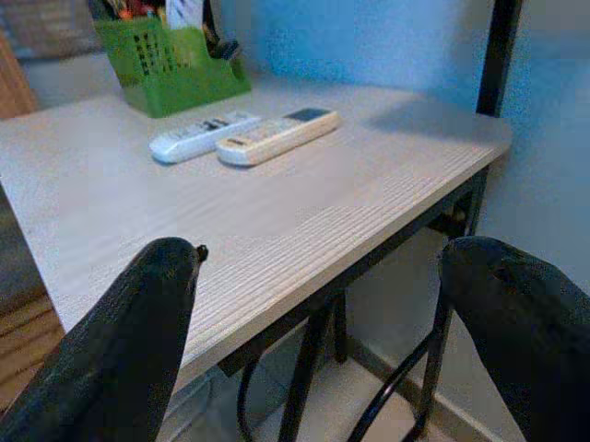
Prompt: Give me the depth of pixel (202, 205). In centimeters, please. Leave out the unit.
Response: 30.8

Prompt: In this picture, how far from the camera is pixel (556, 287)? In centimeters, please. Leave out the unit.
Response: 6.8

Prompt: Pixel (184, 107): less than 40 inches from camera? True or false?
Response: True

